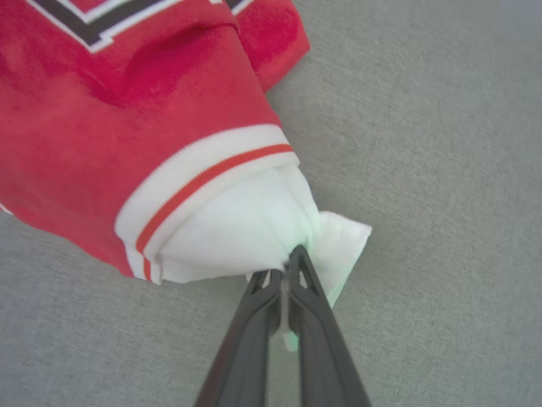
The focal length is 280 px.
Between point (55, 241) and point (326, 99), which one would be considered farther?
point (326, 99)

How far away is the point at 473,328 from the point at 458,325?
0.58 inches

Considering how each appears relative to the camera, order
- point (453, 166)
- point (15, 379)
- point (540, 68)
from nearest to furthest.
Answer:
point (15, 379), point (453, 166), point (540, 68)

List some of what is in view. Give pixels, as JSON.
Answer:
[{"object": "sleeve", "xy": [254, 238]}]

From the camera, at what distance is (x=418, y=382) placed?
18.5 centimetres

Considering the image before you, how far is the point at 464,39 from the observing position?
0.762 ft

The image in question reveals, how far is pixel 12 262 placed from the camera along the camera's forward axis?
0.518 ft

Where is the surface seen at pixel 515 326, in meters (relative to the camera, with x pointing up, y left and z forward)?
(-0.097, -0.193, 0.207)

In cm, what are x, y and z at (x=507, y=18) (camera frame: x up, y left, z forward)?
(18.2, -23.2, 25.3)

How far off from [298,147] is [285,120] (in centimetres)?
2.0

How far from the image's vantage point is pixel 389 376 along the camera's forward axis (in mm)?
182

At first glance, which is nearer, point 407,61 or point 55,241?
point 55,241

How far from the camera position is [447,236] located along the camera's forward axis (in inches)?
7.89

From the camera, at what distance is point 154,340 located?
16.5 centimetres

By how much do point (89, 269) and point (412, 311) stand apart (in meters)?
0.207

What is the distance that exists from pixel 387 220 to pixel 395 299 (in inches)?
2.15

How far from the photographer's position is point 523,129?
0.766ft

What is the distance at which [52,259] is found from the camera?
16.0 centimetres
